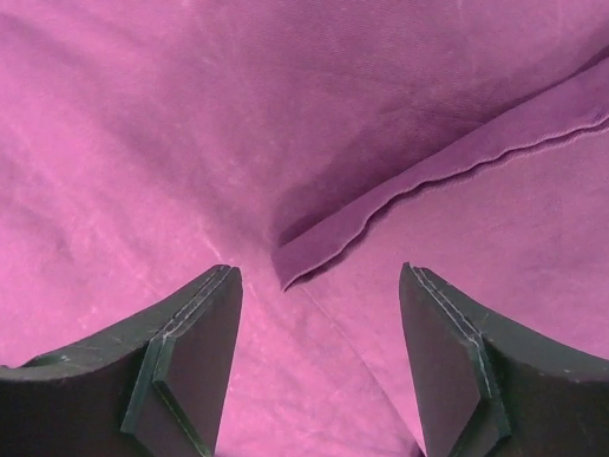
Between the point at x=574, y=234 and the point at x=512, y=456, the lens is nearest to the point at x=512, y=456.
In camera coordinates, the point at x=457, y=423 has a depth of 9.1 cm.
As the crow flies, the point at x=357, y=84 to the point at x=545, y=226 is 10.6 cm.
